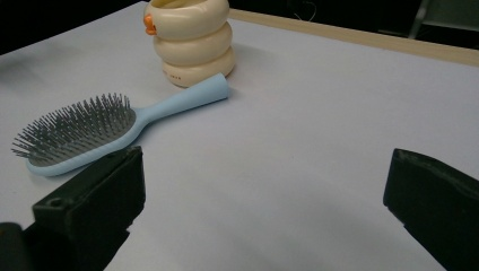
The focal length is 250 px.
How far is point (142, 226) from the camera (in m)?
0.20
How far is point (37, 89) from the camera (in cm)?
37.3
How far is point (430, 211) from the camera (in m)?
0.07
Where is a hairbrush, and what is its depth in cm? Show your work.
Location: (85, 136)
Edges: (21, 156), (224, 77)
Size in the image = sqrt((224 - 21)^2 + (156 - 77)^2) = 218 px
Actual size ≈ 22.0 cm
Depth = focal length * actual size / size in the image = 250 * 22.0 / 218 = 25.2 cm
